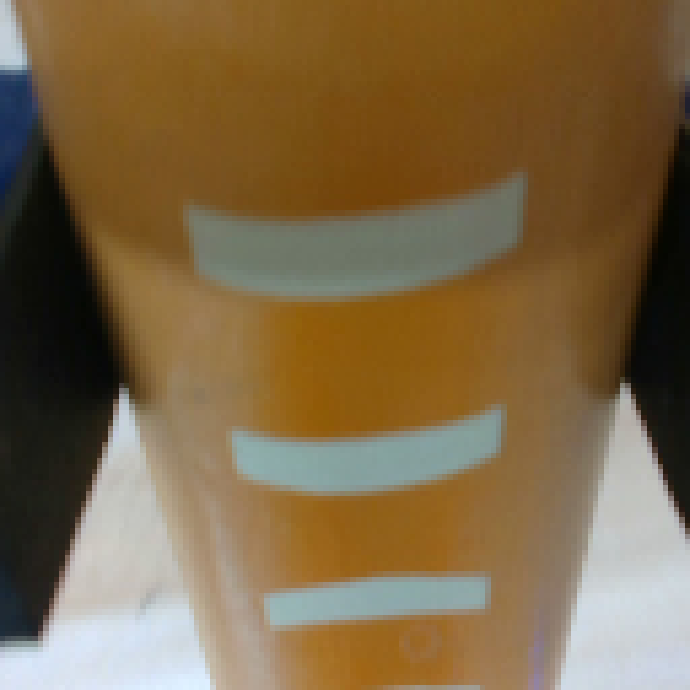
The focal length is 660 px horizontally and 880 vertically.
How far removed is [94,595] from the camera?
0.145m

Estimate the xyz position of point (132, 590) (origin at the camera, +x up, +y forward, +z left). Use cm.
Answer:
(-4.0, 14.4, 4.6)

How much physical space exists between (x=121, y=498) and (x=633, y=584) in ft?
0.360

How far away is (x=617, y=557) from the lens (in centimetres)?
14.3

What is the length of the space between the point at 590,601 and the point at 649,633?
0.020 meters

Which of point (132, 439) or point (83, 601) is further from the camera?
point (83, 601)

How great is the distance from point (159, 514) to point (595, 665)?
0.109 m

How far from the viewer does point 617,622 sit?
0.509 ft

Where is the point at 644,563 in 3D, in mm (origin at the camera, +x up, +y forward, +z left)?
(-35, 144, -64)

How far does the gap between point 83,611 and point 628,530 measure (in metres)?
0.117

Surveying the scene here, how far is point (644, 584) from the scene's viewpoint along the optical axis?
0.486 ft

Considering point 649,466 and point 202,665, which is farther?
point 202,665

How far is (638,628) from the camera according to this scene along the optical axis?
6.17 inches

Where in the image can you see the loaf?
(363, 326)

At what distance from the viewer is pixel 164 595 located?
0.145 metres

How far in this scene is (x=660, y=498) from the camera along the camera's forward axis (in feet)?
0.439

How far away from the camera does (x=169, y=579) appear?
0.142 meters
